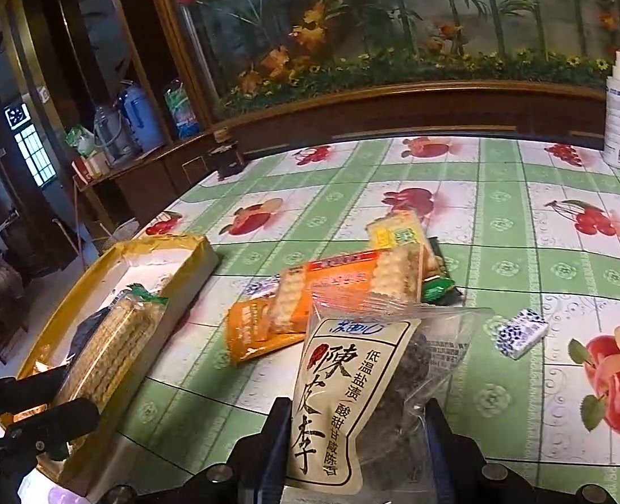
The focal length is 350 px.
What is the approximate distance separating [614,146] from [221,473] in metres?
0.551

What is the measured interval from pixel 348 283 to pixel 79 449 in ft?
0.808

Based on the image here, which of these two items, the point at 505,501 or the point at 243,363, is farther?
the point at 243,363

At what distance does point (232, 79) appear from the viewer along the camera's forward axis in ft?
4.495

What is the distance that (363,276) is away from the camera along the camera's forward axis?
230 mm

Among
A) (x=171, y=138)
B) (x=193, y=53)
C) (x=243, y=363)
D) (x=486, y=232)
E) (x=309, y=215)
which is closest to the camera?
(x=243, y=363)

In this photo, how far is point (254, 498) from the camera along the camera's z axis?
64mm

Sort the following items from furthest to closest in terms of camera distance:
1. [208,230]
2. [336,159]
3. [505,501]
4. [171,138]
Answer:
1. [171,138]
2. [336,159]
3. [208,230]
4. [505,501]

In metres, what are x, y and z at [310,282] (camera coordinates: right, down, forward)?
(0.001, 0.022, 0.254)

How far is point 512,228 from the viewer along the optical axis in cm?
29.5

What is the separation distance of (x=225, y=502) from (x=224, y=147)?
660 mm

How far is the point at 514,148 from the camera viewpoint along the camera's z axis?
1.431ft

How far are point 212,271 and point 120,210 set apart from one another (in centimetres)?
201.6

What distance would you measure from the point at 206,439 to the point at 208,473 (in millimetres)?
163

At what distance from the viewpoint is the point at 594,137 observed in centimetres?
86.0

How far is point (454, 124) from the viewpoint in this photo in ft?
3.551

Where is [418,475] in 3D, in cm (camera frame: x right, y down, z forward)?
(3.5, 7.4, 9.5)

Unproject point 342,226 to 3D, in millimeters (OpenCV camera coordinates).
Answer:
(34, -27, 375)

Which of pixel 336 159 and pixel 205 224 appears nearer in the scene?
pixel 205 224

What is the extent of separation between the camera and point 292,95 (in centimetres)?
127.2

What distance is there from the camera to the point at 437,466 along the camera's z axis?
0.243 feet

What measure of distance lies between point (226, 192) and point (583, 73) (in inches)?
46.38

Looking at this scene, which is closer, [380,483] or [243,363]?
[380,483]
